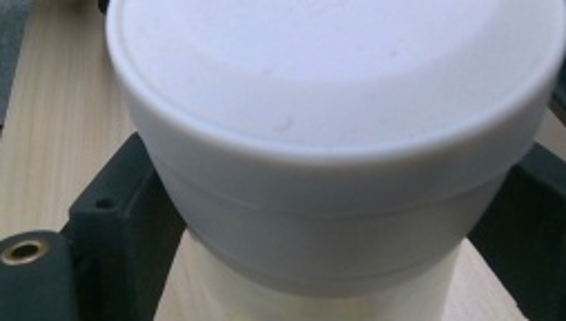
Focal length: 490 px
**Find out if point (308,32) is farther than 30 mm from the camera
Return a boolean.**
true

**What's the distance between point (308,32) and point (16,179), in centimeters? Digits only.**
21.1

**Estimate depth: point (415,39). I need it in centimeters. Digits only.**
6.1

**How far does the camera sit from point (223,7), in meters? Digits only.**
0.065

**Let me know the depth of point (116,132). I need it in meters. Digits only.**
0.243

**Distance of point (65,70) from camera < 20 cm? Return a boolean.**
false

